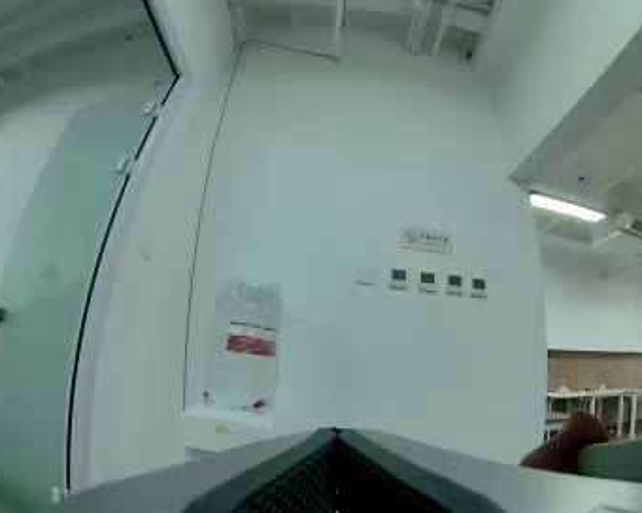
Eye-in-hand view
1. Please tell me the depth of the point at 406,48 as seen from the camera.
Around 183.8 cm
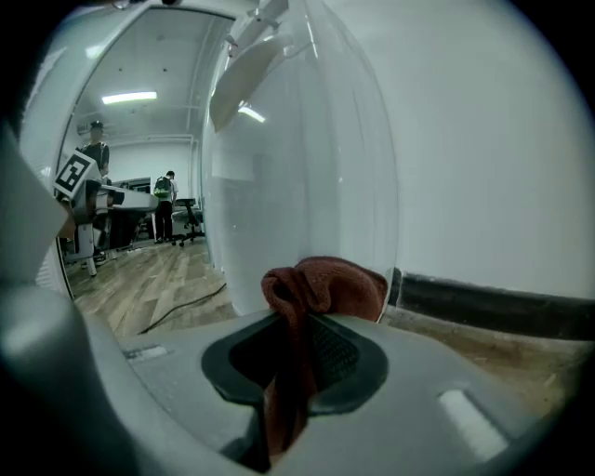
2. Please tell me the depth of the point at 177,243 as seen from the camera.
Around 187.2 cm
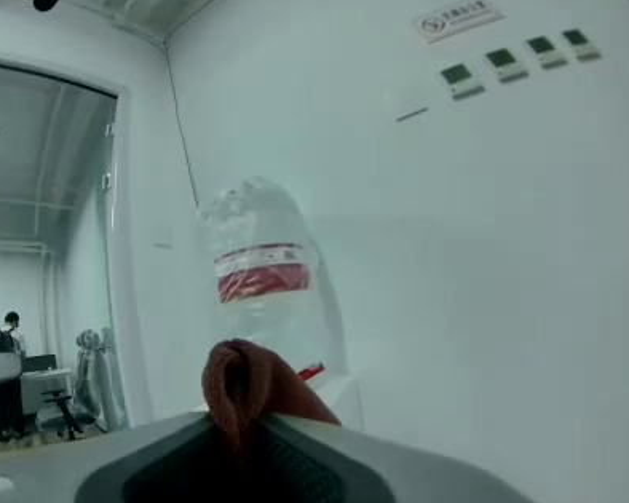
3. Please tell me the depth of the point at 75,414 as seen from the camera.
Around 105.1 cm
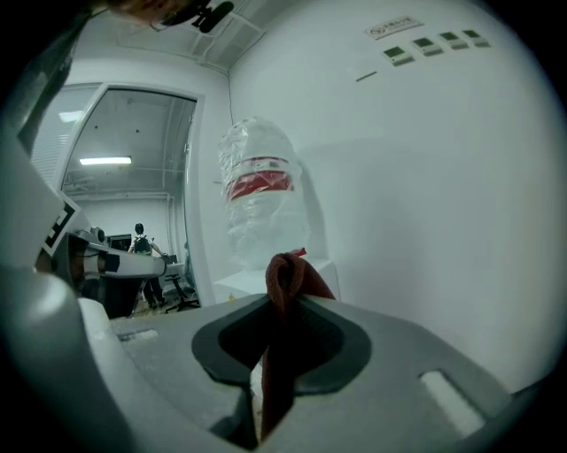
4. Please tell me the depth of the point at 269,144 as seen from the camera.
Around 32.1 cm
